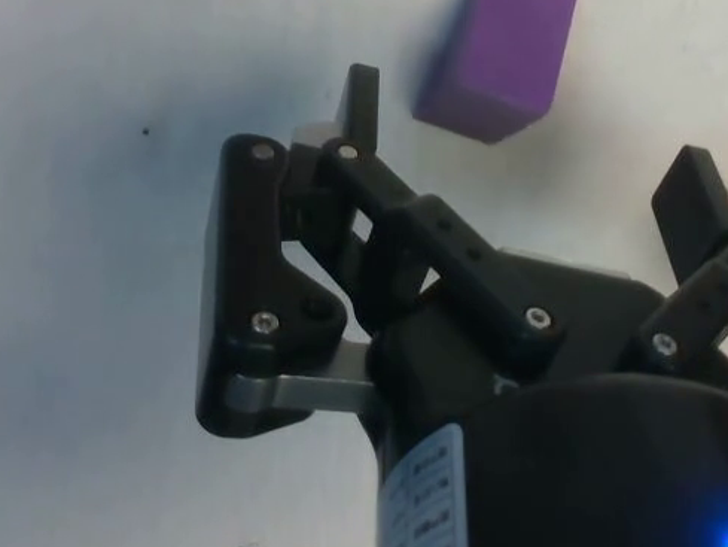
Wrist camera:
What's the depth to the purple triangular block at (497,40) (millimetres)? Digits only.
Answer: 243
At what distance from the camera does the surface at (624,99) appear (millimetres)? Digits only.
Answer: 282
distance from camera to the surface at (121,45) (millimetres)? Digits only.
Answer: 268
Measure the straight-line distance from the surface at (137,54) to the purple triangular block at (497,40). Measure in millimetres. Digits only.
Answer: 106
